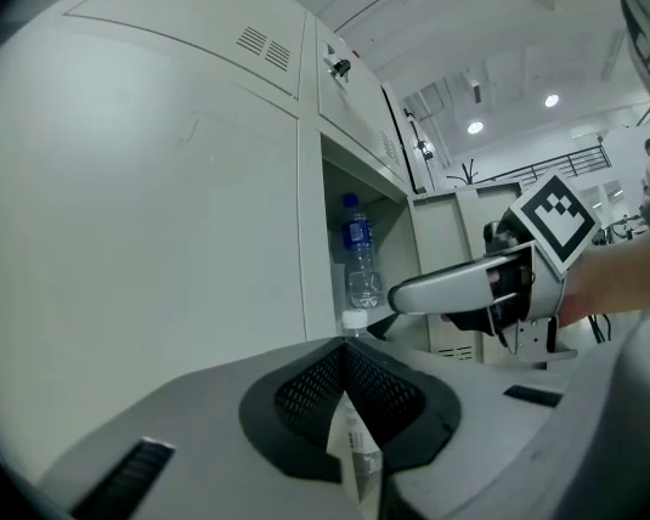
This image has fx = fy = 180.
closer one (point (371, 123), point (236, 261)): Point (236, 261).
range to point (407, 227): 35.8 cm.
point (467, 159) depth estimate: 406.8 cm.
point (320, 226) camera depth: 15.1 cm.
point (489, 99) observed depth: 227.2 cm.
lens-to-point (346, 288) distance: 35.4 cm.
